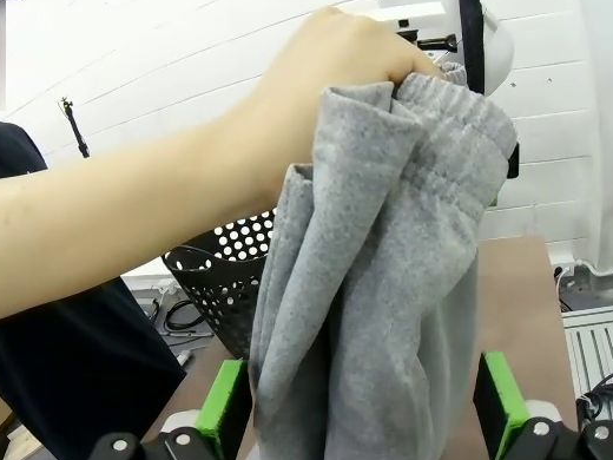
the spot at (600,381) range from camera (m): 0.522
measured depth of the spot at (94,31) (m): 1.751
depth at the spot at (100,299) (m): 0.590
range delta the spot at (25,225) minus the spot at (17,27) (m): -1.652
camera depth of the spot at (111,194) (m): 0.197
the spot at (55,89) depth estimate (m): 2.005
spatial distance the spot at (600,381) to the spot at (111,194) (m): 0.690
